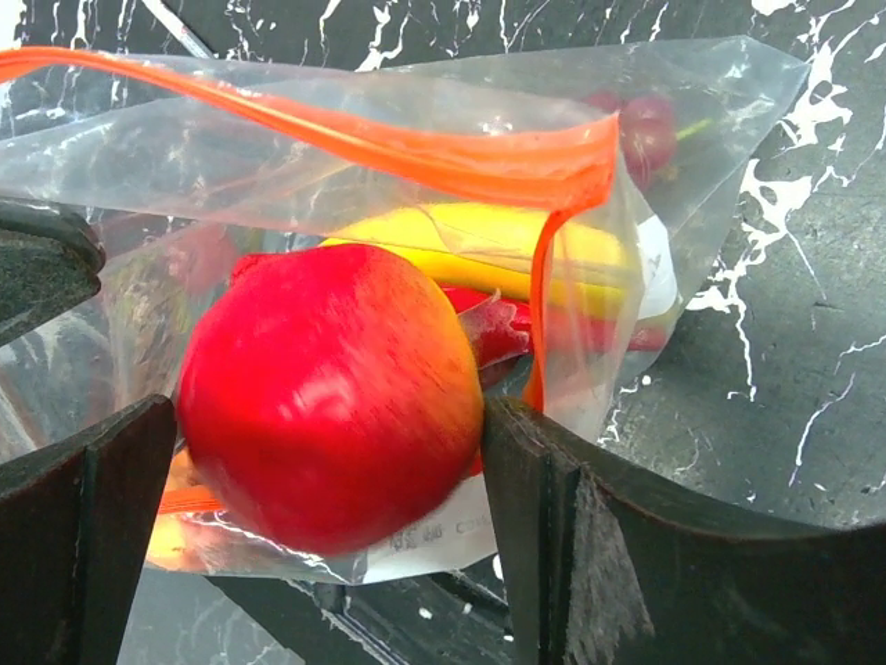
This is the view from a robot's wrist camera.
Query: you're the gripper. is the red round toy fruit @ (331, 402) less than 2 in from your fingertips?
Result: yes
